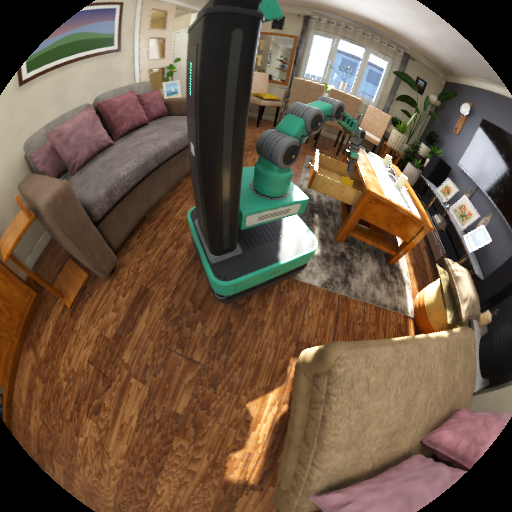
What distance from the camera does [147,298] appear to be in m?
0.81

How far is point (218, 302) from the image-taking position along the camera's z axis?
85.8cm

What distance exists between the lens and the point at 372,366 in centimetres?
35.0

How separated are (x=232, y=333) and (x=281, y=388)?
13.67 inches

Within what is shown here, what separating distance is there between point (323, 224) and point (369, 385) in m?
1.11

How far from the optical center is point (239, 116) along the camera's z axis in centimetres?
30.1

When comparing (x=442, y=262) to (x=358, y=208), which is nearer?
(x=358, y=208)

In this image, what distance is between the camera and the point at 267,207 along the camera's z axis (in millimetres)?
604

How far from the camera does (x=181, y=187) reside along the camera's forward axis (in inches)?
51.53

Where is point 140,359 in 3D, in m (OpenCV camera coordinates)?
(-0.538, 0.482, 0.633)

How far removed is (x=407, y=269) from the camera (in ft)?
3.79

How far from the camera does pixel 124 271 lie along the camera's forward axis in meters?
0.86

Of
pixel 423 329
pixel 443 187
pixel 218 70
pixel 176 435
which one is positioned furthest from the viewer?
pixel 443 187

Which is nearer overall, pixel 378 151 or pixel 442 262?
pixel 442 262

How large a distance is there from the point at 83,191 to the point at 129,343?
78.0cm

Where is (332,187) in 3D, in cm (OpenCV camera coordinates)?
(45.0, -40.3, 95.6)

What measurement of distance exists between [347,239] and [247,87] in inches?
47.39

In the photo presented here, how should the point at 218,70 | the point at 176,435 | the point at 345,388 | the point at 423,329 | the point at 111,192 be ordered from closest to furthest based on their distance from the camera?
the point at 218,70 → the point at 345,388 → the point at 176,435 → the point at 111,192 → the point at 423,329

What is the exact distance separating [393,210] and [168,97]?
2369mm

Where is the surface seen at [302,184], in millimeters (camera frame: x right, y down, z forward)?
(421, -647, 1527)

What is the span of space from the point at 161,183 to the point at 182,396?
1.24 m

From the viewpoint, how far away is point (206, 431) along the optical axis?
0.50m

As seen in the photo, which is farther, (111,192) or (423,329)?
(423,329)
